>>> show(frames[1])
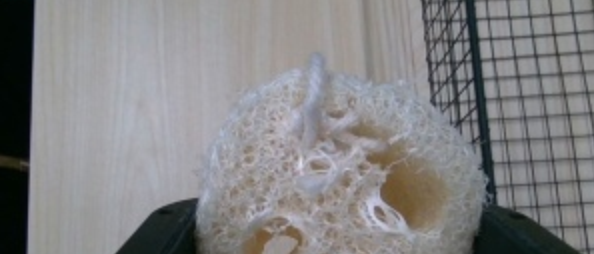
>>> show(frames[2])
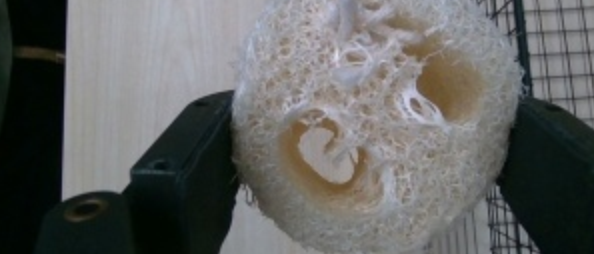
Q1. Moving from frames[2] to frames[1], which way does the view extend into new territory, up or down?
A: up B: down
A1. A: up

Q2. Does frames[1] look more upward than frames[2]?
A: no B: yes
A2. B: yes

